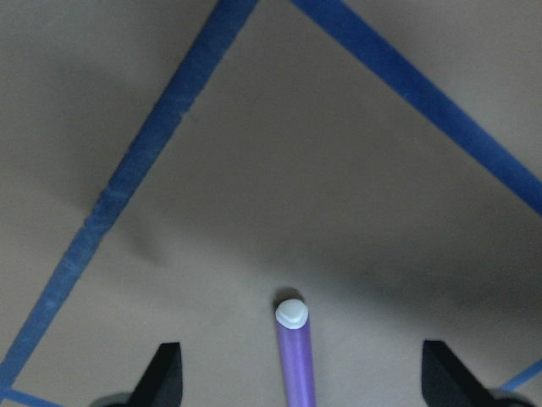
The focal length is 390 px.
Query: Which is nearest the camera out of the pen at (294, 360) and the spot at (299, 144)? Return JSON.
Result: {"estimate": "spot at (299, 144)"}
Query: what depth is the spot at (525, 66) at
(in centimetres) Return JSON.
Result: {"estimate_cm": 13.8}
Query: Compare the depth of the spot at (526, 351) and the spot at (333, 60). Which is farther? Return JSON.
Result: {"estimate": "spot at (526, 351)"}
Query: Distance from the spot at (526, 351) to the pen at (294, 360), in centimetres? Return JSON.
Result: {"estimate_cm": 13.0}
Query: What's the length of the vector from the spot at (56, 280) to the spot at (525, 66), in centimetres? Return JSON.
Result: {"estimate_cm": 20.5}
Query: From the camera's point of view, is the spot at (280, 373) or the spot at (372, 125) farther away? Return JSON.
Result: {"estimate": "spot at (280, 373)"}
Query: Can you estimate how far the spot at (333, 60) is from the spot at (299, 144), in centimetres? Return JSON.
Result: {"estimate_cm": 3.2}
